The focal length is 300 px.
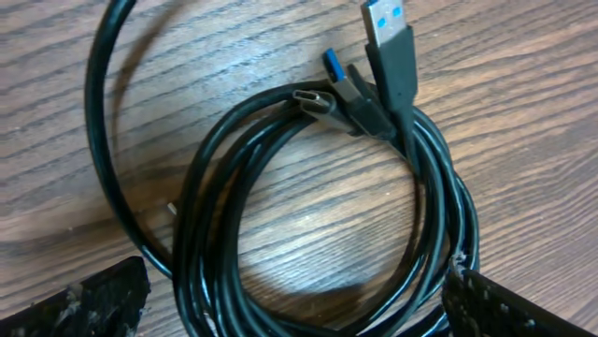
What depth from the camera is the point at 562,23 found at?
0.535 ft

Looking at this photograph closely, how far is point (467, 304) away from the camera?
8.2cm

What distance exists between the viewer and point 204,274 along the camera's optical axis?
0.12 metres

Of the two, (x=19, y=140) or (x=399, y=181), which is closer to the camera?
(x=19, y=140)

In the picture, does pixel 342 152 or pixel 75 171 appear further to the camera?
pixel 342 152

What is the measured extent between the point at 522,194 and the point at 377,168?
9.2 cm

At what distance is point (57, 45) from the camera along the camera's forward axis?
0.346 feet

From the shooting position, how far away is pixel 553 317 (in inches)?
2.45

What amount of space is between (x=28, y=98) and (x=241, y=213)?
0.08m

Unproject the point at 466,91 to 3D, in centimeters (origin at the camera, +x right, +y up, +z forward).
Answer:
(8.3, 3.9, 15.1)

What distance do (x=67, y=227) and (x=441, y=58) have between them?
175mm

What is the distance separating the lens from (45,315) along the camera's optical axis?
6.0 centimetres

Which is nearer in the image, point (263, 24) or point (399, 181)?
point (263, 24)

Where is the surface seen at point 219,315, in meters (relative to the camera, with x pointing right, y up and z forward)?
(-0.031, -0.056, 0.116)

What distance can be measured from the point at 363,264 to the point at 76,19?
0.497 feet

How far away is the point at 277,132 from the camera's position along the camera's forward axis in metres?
0.12

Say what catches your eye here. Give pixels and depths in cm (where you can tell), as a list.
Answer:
- cables [279, 215]
- blue insert [382, 23]: 8.7 cm
- small flat plug [318, 101]: 10.0 cm

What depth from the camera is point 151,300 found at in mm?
121
